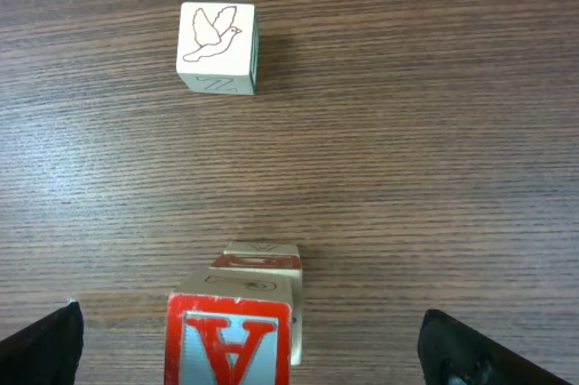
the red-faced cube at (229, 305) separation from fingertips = 0.013m
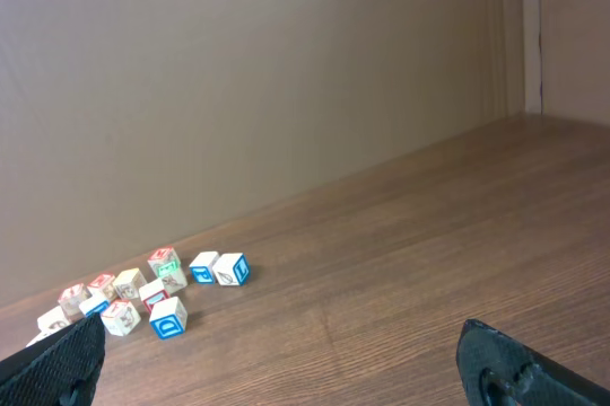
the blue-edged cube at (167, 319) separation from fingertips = 0.345m
